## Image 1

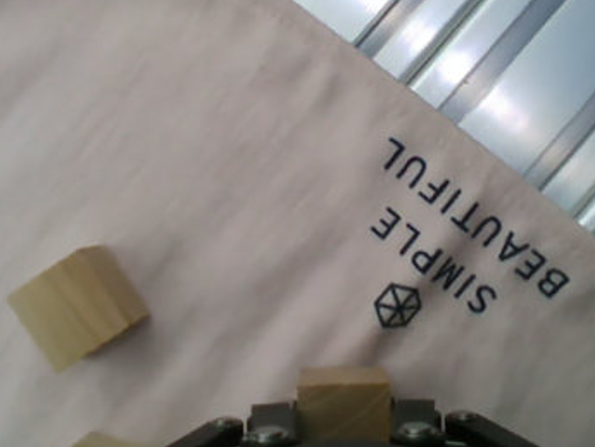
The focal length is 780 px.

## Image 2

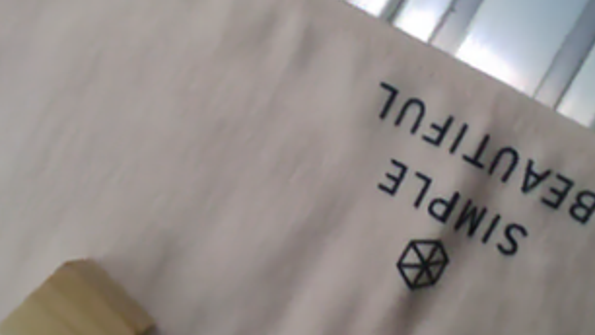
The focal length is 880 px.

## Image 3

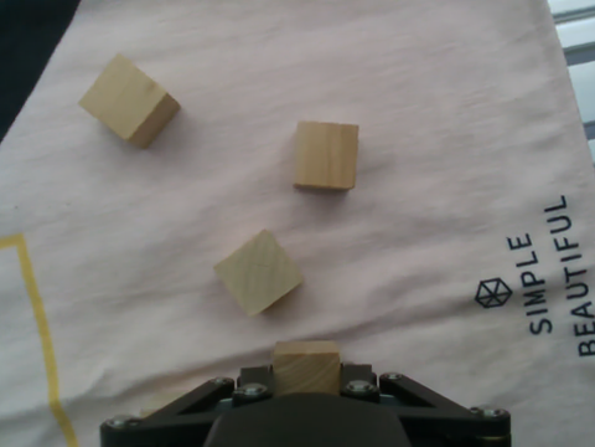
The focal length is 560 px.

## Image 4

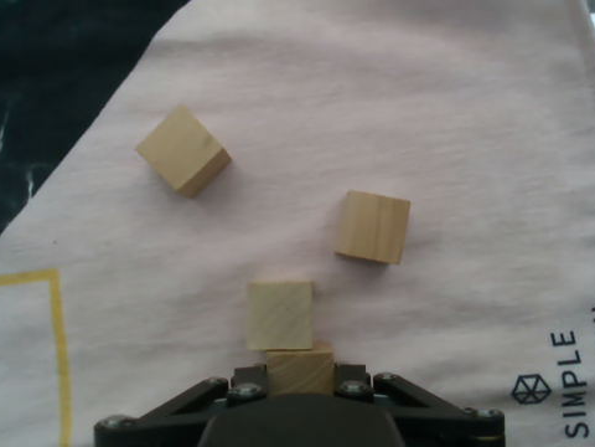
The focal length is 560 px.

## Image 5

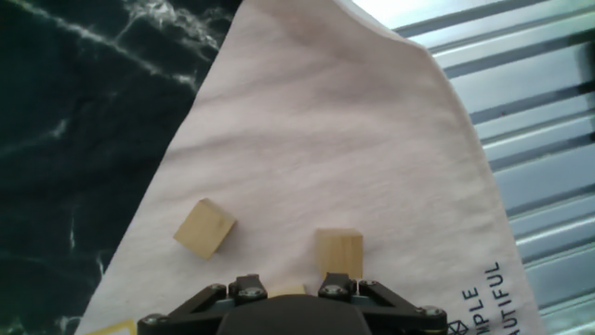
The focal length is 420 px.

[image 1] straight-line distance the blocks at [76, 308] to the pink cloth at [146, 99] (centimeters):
8
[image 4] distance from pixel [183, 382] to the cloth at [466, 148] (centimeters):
18
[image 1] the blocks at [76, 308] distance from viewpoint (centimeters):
26
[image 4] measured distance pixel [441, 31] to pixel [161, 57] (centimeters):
15
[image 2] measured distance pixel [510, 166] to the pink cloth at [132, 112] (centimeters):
12
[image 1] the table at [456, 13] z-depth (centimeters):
28
